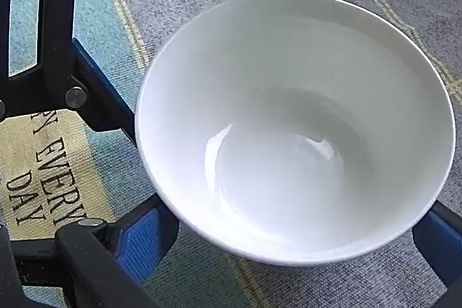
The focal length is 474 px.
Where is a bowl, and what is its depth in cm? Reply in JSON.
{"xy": [293, 125], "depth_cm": 18.1}
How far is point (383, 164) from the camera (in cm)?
15.8
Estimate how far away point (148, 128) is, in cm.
13.8
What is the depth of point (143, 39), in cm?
25.8
